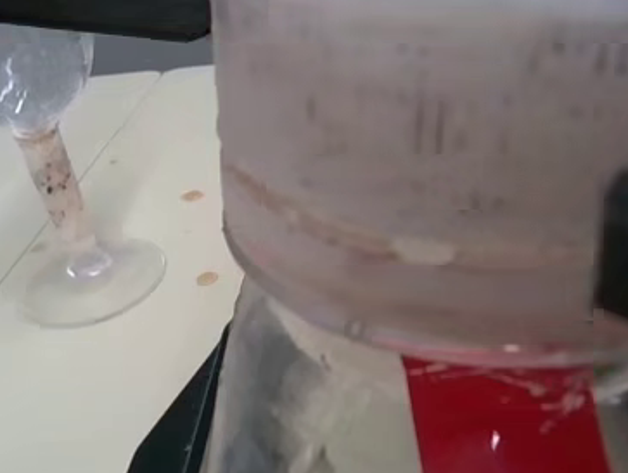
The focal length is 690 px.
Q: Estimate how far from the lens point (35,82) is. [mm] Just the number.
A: 279
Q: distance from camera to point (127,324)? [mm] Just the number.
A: 325
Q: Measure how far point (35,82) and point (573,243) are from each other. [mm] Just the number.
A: 263
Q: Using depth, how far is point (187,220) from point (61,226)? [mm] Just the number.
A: 78
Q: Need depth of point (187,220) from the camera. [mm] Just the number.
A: 398
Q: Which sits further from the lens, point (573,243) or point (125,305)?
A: point (125,305)
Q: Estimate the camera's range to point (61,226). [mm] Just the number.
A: 338
